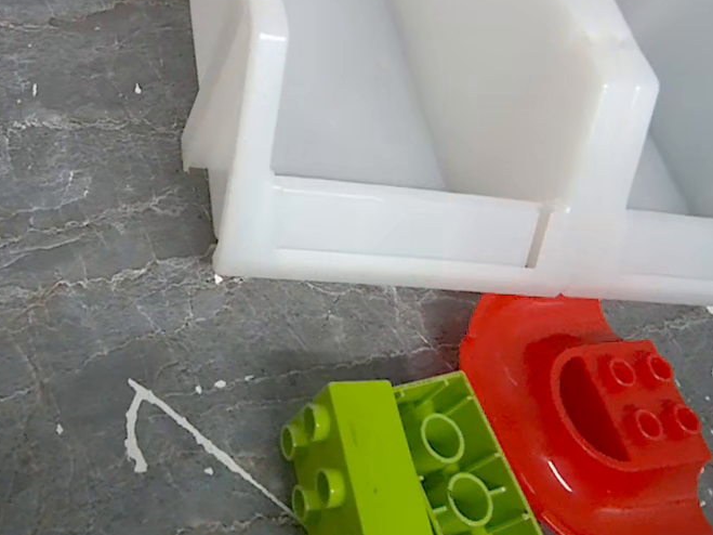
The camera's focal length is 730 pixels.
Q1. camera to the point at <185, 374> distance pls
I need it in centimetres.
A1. About 21.9 centimetres.

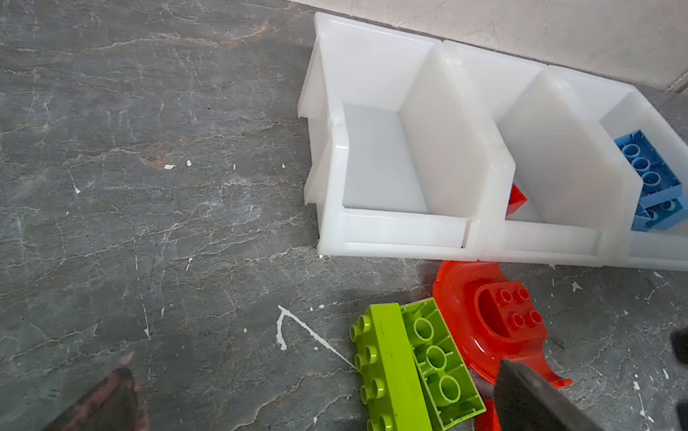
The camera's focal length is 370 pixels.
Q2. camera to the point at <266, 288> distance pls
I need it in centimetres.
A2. About 24.0 centimetres.

